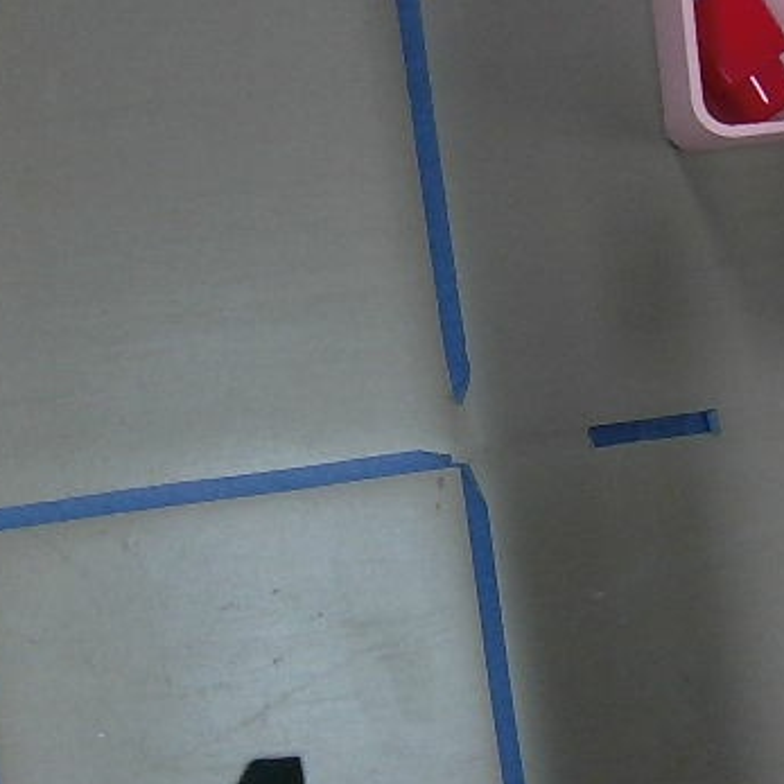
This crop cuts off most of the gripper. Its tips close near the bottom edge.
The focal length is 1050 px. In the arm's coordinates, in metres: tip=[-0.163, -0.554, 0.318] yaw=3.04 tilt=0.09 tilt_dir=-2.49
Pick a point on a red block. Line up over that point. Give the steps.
Red block: pixel (746, 53)
Where the gripper would land: (536, 488)
Error right in the picture ≈ 0.092 m
Error up in the picture ≈ 0.187 m
Picture right, in the arm's axes = (cos(yaw), sin(yaw)) = (cos(3.04), sin(3.04)) = (-0.995, 0.101)
Picture up, in the arm's axes = (-sin(yaw), cos(yaw)) = (-0.101, -0.995)
Move = error right × picture right + error up × picture up = 0.092 × (-0.995, 0.101) + 0.187 × (-0.101, -0.995) = (-0.110, -0.177) m
Target = tip + move = (-0.163, -0.554) + (-0.110, -0.177) = (-0.273, -0.731) m
Length of the move = √((-0.110)² + (-0.177)²) = 0.208 m
Lined up already (within 0.02 m)? 0.208 ≥ 0.02, so no
